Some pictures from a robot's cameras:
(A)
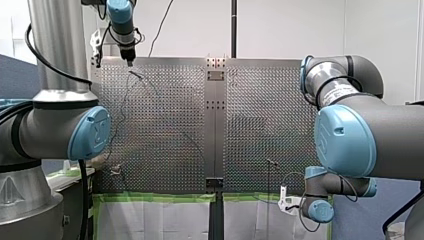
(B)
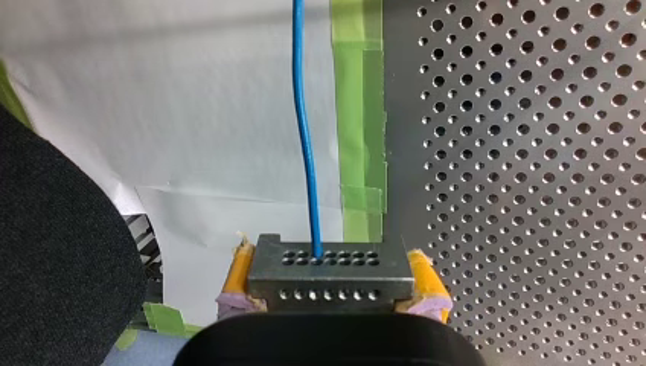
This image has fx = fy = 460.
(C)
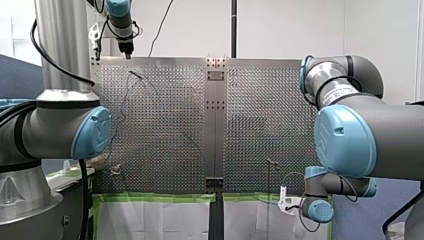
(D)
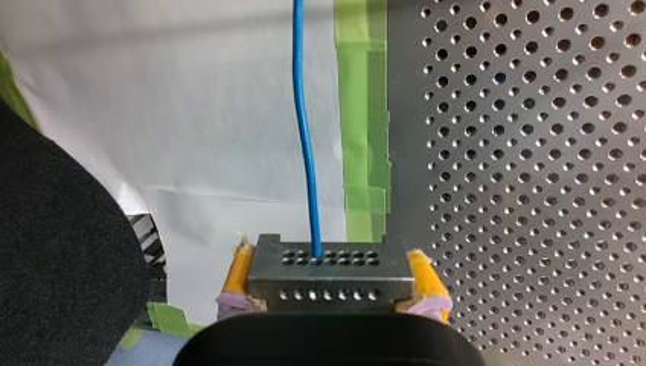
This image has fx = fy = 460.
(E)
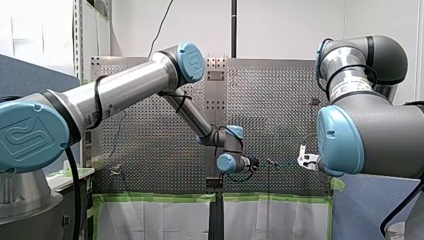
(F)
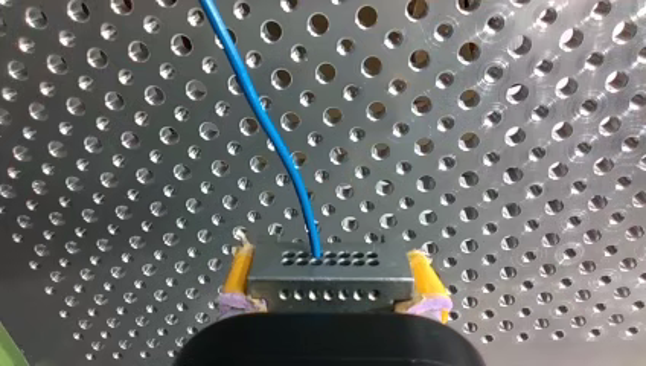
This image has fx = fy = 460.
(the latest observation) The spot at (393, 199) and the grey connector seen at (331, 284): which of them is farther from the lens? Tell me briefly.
That would be the spot at (393, 199).
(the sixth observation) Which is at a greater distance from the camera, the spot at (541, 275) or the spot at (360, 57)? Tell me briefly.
The spot at (541, 275), by depth.
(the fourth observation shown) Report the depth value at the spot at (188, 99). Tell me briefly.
Close to 44.9 cm.
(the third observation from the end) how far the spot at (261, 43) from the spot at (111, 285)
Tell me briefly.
My estimate is 34.9 cm.
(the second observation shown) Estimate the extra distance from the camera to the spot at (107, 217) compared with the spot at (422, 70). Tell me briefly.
Looks like 19.9 cm.
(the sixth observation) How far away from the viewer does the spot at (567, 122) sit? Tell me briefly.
Roughly 20.5 cm.
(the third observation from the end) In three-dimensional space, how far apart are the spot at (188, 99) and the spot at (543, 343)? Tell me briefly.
roughly 41.3 cm
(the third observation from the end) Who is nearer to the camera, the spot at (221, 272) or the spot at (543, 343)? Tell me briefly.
Pretty sure it's the spot at (543, 343).
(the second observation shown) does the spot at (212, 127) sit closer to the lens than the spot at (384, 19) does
No
